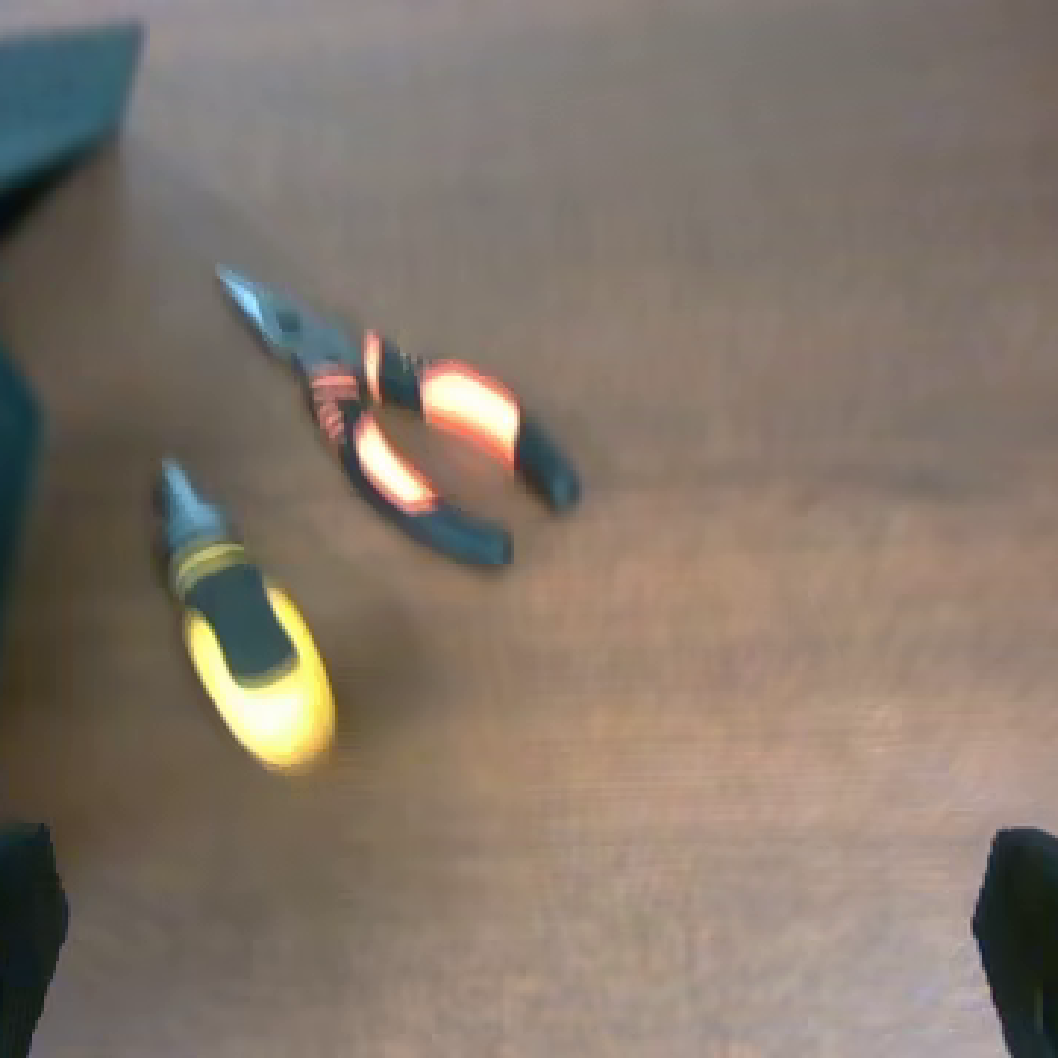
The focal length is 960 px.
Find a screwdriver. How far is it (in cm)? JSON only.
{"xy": [248, 636], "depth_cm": 25.1}
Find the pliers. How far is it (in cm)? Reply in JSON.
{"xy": [360, 371], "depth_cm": 32.0}
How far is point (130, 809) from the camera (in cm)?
25.9
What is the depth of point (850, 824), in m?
0.24
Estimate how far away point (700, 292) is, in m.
0.35
